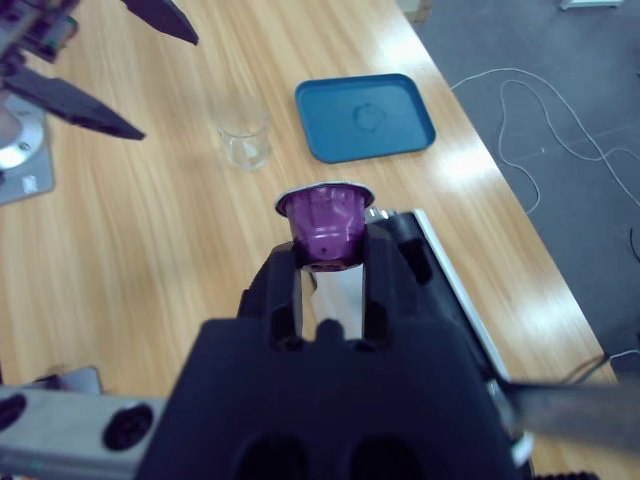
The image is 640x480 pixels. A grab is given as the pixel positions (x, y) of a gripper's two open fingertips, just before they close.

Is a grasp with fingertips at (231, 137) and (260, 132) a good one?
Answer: No

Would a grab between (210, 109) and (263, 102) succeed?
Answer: No

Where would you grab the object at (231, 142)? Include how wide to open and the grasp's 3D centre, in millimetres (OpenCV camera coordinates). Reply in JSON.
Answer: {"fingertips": [[217, 140], [273, 130]], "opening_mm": 87, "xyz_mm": [-129, -186, 466]}

